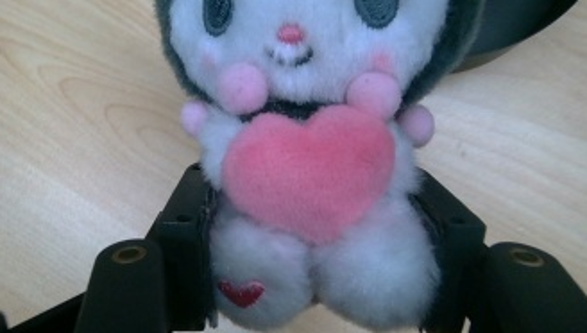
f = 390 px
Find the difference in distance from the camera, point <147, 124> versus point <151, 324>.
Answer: 151 millimeters behind.
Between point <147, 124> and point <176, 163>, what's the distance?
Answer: Just about 26 millimeters.
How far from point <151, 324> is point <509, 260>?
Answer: Around 61 millimeters.
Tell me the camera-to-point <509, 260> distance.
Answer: 71 millimeters.
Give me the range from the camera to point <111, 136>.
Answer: About 203 millimeters.
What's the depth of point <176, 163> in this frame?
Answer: It's about 202 millimeters away.
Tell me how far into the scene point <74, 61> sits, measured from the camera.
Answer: Roughly 206 millimeters from the viewpoint.
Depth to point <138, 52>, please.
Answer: Around 207 millimeters.
